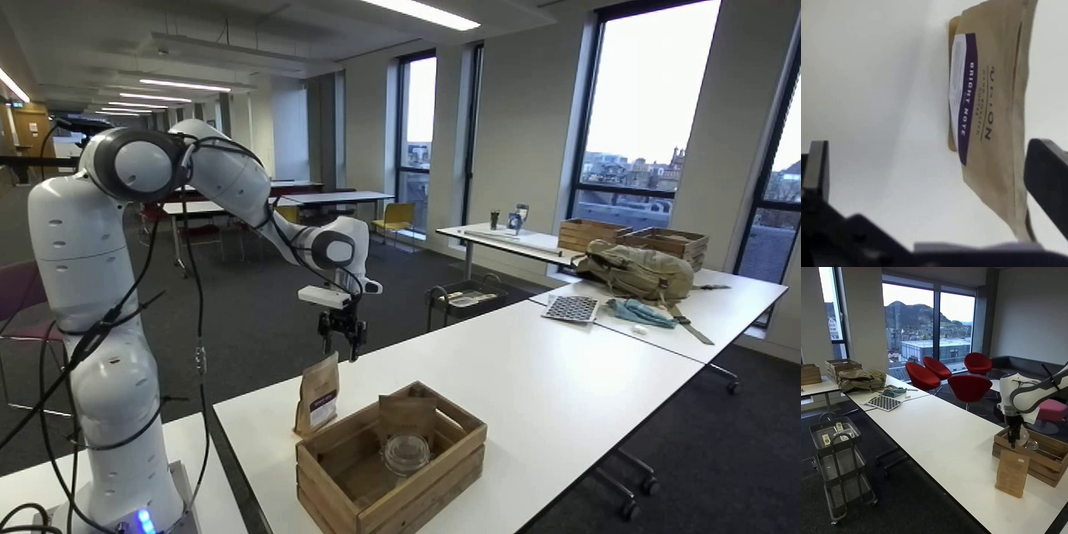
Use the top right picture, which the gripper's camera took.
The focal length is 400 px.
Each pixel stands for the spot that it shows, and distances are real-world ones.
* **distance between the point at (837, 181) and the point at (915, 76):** 13 cm.
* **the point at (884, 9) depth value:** 36 cm.
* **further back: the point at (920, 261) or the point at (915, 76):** The point at (915, 76).
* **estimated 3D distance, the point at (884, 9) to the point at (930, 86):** 8 cm.
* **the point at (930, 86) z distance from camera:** 38 cm.
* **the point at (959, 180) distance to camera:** 40 cm.
